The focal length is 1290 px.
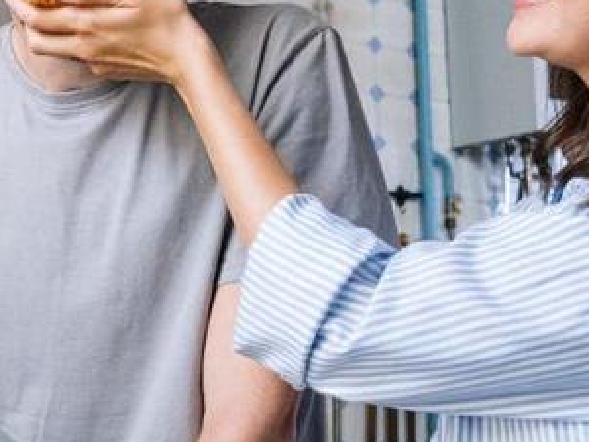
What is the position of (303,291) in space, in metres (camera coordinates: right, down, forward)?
(0.01, 0.06, 1.04)

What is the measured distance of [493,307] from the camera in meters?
0.99

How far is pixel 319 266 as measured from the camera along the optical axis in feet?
3.40

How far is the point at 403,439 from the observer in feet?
14.3

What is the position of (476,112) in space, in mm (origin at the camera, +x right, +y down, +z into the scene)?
(625, -379, 4601)

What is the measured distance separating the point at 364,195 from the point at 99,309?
29 cm

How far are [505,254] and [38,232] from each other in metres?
0.52

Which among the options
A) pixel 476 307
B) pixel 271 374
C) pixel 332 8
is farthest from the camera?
pixel 332 8

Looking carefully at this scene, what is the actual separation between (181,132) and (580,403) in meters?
0.51

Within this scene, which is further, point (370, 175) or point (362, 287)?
point (370, 175)

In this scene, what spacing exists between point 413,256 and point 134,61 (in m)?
0.35

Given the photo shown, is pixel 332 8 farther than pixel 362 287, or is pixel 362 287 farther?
pixel 332 8

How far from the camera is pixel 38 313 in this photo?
50.9 inches

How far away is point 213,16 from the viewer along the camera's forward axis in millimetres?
1377

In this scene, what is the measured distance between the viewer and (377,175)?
4.38ft

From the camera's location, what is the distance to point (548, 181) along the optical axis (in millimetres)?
1263

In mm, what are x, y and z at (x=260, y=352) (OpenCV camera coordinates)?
(-29, 108, 1076)

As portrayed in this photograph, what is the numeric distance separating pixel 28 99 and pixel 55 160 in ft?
0.29

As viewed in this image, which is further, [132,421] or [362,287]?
[132,421]

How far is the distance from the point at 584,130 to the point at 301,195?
0.33 meters

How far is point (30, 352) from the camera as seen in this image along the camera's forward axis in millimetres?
1290

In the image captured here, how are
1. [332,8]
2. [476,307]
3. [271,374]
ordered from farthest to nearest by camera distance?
[332,8], [271,374], [476,307]

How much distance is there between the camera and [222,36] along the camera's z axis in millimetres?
1358
